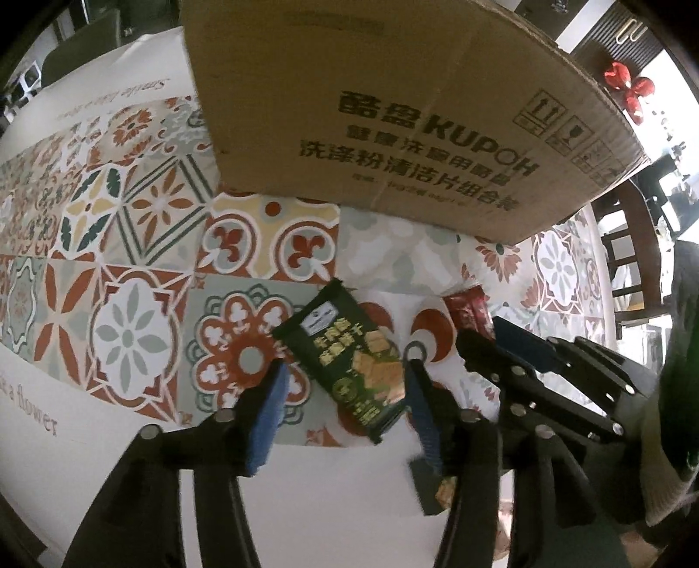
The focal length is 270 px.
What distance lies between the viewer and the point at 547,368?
11.5 cm

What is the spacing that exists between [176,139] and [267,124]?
0.142 meters

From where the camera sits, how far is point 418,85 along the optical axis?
7.5cm

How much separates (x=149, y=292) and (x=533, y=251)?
0.314m

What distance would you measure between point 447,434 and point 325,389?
0.286 ft

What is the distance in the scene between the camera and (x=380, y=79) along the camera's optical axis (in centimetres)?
7.5

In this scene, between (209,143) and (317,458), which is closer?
(317,458)

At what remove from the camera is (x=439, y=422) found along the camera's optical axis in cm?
7.5

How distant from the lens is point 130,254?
0.144 metres

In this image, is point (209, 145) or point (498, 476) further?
point (209, 145)

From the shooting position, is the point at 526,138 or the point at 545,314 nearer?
the point at 526,138

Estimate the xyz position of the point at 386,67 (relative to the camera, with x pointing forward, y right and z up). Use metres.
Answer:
(0.069, 0.015, 0.082)

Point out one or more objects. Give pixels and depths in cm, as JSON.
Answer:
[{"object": "dark green flat cracker packet", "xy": [350, 363], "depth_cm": 14.5}]

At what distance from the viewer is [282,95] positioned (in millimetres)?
85

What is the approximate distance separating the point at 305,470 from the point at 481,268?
18.8cm

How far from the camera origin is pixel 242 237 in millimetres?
161

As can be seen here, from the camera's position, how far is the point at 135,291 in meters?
0.140

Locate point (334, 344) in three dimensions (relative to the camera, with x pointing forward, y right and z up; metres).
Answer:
(0.145, -0.007, -0.026)
